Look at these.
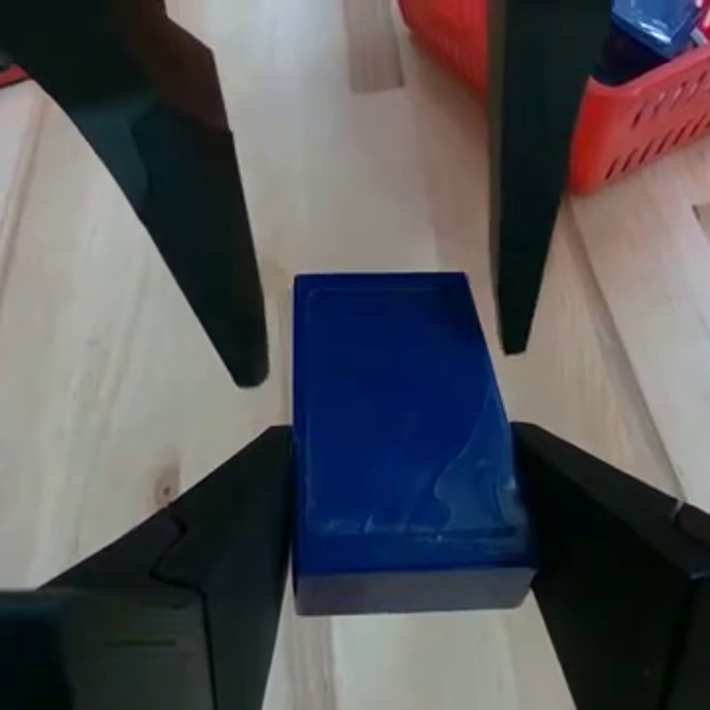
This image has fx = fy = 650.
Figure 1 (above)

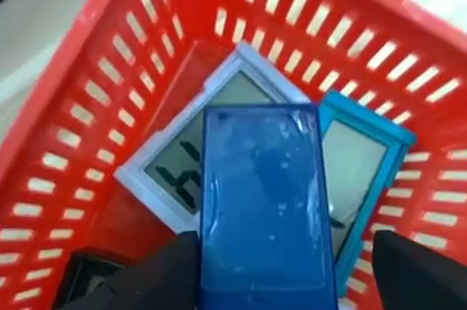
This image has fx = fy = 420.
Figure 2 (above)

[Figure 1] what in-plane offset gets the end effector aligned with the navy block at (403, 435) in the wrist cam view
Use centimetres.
0.3 centimeters left, 0.9 centimeters up
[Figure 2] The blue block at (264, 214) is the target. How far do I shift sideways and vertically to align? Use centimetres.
0.7 centimeters left, 1.0 centimeters up
